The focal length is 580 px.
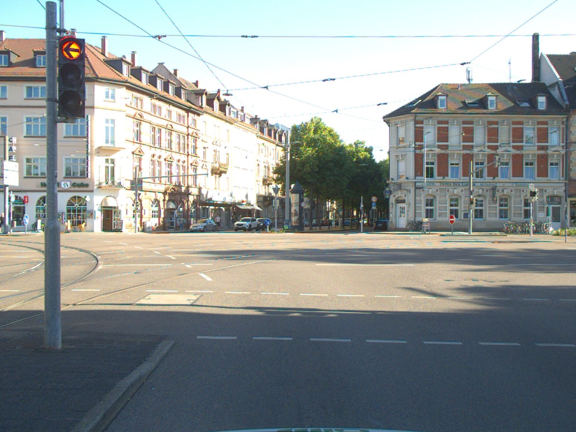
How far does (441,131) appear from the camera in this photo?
57.8 meters

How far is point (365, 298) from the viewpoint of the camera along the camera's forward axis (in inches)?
408

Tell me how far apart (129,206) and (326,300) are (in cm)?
5280

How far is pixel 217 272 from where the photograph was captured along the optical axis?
1420cm

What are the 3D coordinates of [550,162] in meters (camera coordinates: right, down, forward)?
(27.57, -5.31, 60.77)

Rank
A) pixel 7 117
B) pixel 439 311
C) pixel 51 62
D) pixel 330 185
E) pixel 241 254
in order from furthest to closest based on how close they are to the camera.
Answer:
1. pixel 330 185
2. pixel 7 117
3. pixel 241 254
4. pixel 439 311
5. pixel 51 62

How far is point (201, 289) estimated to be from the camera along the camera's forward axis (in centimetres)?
1092

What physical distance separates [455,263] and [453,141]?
42.9 meters

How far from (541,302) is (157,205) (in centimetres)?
5984

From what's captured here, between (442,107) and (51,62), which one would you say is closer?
(51,62)

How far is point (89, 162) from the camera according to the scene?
56.7 meters

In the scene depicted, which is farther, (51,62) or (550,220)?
(550,220)

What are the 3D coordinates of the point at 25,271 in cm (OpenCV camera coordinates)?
(-642, 129, 1430)

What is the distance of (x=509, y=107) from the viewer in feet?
192

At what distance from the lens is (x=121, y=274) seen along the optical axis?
13.7 m

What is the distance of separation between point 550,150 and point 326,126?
25097 mm

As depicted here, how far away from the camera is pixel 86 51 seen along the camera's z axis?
6.11 meters

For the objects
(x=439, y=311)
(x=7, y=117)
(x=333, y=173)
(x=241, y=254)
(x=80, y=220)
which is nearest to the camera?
(x=439, y=311)

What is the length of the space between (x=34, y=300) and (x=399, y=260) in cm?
1176

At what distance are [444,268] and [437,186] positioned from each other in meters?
43.3

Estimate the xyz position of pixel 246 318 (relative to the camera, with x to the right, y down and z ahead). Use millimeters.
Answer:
(-593, 1384, 8212)

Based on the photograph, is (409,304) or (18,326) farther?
(409,304)

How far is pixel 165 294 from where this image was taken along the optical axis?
10.2 m
